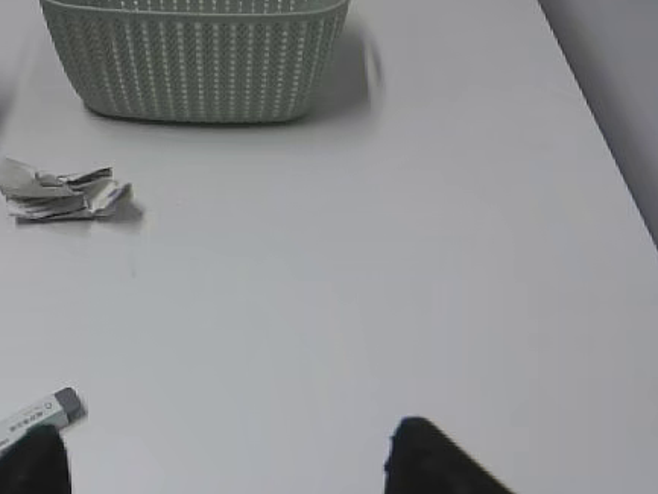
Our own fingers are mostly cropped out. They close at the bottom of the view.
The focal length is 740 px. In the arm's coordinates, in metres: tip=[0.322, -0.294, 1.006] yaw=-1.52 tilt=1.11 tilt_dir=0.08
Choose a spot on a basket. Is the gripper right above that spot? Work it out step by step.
Basket: at (195, 52)
Going straight down, the gripper lands: below the picture
Error right in the picture: about -0.026 m
Error up in the picture: about 0.370 m
Picture right, in the arm's axes = (cos(yaw), sin(yaw)) = (cos(-1.52), sin(-1.52)) = (0.051, -0.999)
Picture up, in the arm's axes = (-sin(yaw), cos(yaw)) = (0.999, 0.051)
Move = error right * picture right + error up * picture up = -0.026 * (0.051, -0.999) + 0.370 * (0.999, 0.051) = (0.368, 0.045) m
Goal = tip + move = (0.322, -0.294) + (0.368, 0.045) = (0.690, -0.249) m
Length of the move = sqrt(0.368^2 + 0.045^2) = 0.371 m
Lined up (within 0.02 m)? 0.371 >= 0.02, so no
